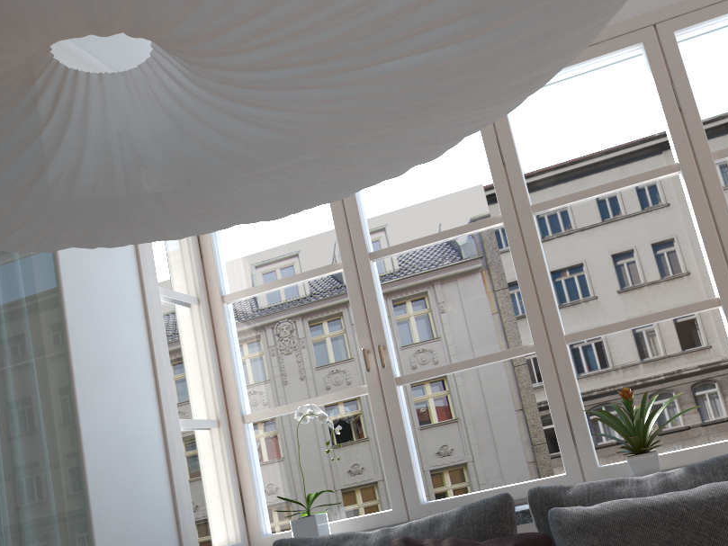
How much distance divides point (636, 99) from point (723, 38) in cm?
313

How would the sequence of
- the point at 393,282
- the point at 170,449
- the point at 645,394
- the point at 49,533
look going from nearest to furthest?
the point at 49,533 → the point at 645,394 → the point at 170,449 → the point at 393,282

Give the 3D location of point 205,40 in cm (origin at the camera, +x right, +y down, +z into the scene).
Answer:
(-16, -23, 82)

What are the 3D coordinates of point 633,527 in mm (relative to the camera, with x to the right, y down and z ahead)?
(719, 678, 2062)

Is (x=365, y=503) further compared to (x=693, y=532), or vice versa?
(x=365, y=503)

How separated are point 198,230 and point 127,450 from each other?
1.56 m

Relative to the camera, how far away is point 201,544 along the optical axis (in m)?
58.5

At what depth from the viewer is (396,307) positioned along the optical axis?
6236 centimetres

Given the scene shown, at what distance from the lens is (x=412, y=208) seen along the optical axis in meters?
62.4

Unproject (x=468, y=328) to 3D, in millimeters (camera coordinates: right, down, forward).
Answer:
(7927, 4236, 59955)

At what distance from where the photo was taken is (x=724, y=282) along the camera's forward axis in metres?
2.82

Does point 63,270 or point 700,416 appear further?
point 700,416

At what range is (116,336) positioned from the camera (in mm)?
2802

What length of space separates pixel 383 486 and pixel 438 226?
20467 mm

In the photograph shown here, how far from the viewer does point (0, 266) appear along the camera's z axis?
7.77 feet

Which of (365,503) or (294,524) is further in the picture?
(365,503)

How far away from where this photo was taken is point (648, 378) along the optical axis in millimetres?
54323

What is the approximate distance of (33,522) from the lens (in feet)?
7.21

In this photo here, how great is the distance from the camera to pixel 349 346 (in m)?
63.3

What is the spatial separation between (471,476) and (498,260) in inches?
638

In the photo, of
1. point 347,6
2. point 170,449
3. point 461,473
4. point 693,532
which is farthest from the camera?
point 461,473

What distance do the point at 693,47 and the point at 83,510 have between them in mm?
26639

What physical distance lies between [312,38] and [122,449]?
7.00 feet
